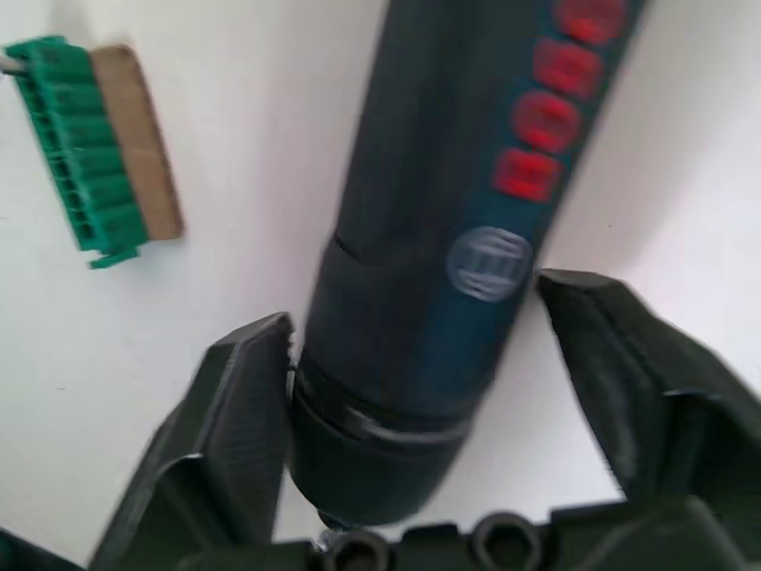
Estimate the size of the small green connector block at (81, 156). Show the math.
Actual size ~ 4.5 cm
Endpoints: (42, 38), (116, 261)
Apparent size = sqrt((116 - 42)**2 + (261 - 38)**2) = 235 px
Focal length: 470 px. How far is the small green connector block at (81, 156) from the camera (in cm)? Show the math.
Distance = focal length * actual size / apparent size = 470 * 4.5 / 235 = 9.0 cm
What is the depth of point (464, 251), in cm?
6.8
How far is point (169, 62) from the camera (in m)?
0.097
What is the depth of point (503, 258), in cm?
6.9
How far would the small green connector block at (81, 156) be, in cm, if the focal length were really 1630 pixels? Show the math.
Distance = focal length * actual size / apparent size = 1630 * 4.5 / 235 = 31.2 cm
